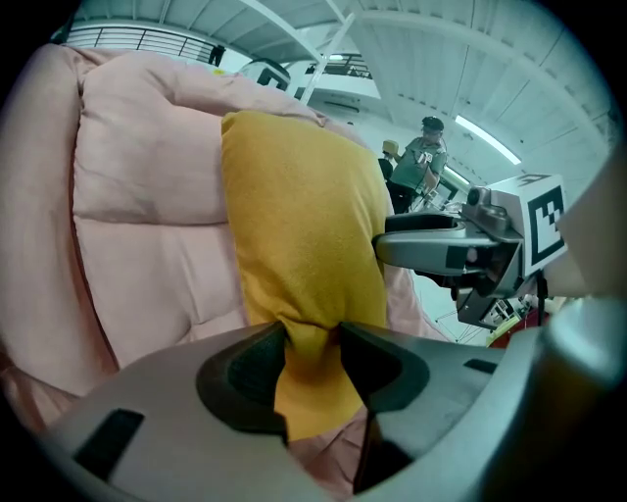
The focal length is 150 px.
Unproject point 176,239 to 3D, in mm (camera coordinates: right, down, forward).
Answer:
(-166, -14, 141)

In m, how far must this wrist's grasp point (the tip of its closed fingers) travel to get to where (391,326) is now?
0.199

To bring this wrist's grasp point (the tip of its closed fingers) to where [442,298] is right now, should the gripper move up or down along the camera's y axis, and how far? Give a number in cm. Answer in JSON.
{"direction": "down", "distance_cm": 73.6}

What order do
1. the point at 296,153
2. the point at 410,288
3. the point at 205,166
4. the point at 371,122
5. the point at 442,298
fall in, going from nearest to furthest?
the point at 296,153 < the point at 205,166 < the point at 410,288 < the point at 442,298 < the point at 371,122

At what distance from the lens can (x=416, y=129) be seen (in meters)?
2.945

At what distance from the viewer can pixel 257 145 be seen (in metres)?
0.080

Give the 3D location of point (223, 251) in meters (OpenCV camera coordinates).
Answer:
(-0.120, 0.000, 0.179)

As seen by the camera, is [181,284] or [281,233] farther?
[181,284]

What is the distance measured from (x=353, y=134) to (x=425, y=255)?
1.035 ft

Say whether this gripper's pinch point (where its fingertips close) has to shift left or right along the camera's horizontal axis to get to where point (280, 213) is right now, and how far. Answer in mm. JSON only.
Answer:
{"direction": "left", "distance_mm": 28}

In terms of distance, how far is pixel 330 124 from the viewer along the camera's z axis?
256 millimetres

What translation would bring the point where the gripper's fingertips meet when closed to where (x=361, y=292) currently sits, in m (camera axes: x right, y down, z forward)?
(0.026, -0.024, -0.010)

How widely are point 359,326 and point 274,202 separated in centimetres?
9.4

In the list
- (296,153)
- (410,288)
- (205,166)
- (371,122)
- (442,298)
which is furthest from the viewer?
(371,122)

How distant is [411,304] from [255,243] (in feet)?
0.922

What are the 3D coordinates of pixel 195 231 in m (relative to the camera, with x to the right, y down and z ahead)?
(-0.152, -0.025, 0.159)

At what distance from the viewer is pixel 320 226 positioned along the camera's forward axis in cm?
9.0

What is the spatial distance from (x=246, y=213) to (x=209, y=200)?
10.2cm

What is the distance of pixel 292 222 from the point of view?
0.088 meters

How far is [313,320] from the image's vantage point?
9.1cm

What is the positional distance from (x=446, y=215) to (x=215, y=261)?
0.271 meters

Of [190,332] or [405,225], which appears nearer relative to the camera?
[405,225]

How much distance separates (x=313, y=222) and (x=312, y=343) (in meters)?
0.081

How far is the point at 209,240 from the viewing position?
169mm

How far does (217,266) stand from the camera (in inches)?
6.82

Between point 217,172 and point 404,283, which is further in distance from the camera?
point 404,283

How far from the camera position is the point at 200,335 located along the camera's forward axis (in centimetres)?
16.1
